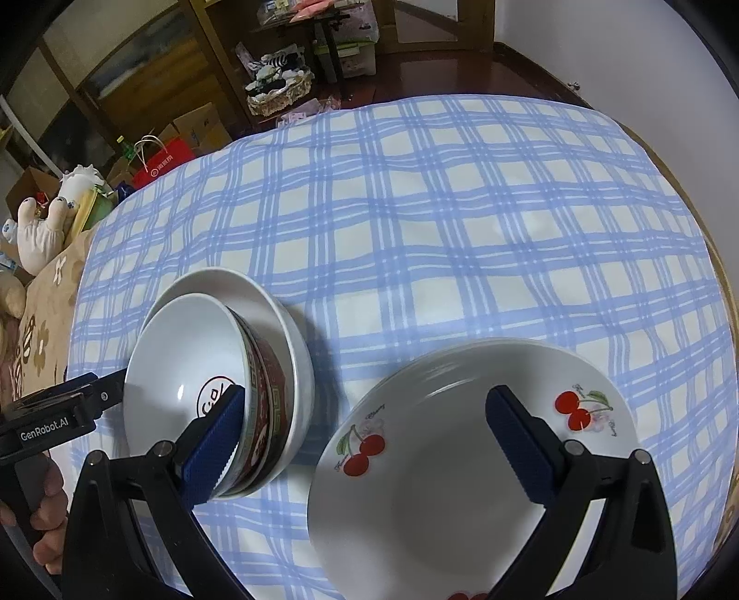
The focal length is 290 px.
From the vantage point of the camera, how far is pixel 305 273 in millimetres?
203

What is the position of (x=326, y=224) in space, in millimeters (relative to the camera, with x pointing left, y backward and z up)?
(33, -217, 65)

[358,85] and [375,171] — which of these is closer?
[375,171]

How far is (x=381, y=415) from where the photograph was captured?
0.443ft

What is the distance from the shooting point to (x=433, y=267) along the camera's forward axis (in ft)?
0.599

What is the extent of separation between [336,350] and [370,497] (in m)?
0.094

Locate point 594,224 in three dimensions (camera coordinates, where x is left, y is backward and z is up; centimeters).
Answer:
(-19.0, -17.7, 6.9)

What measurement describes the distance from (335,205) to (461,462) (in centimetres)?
20.7

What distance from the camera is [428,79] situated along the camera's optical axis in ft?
3.515

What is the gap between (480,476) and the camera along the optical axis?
134mm

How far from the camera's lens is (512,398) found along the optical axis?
9.0 cm

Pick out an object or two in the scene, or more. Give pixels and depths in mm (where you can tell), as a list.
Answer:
- white wall (670, 69)
- plush toy (42, 226)
- basket (277, 93): 817 mm

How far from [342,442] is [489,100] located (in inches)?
14.43

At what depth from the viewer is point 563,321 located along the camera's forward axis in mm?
154

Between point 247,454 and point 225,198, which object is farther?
point 225,198

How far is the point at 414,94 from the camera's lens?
101.3cm

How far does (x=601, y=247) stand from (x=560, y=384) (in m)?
0.132

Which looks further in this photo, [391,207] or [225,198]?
[225,198]
